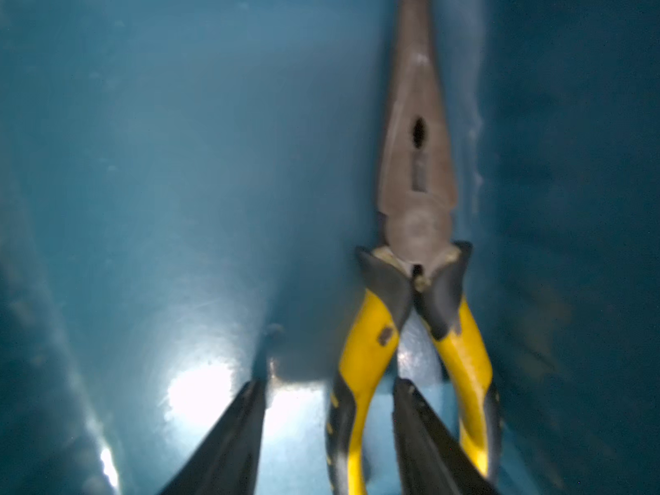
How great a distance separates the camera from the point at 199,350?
0.297ft

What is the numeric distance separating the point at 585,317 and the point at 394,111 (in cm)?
6.4

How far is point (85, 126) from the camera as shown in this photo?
0.073m

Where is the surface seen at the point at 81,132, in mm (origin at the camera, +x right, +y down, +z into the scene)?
(-68, -29, 73)

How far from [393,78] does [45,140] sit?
0.308ft

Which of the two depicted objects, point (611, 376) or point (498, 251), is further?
point (498, 251)

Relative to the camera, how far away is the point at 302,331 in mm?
93

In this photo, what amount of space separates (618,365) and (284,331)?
8.3cm

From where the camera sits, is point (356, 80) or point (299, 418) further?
point (299, 418)

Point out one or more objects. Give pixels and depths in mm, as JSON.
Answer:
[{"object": "grey long-nosed pliers", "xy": [416, 180], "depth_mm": 73}, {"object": "blue box", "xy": [131, 171], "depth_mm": 77}]

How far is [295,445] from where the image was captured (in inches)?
4.01

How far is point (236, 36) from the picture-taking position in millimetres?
73

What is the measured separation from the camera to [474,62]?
0.256 ft

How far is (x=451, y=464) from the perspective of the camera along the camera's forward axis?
63 millimetres

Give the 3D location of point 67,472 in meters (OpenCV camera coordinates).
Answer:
(-0.084, 0.066, 0.086)

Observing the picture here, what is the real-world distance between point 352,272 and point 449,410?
0.201ft

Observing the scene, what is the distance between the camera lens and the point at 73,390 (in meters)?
0.087
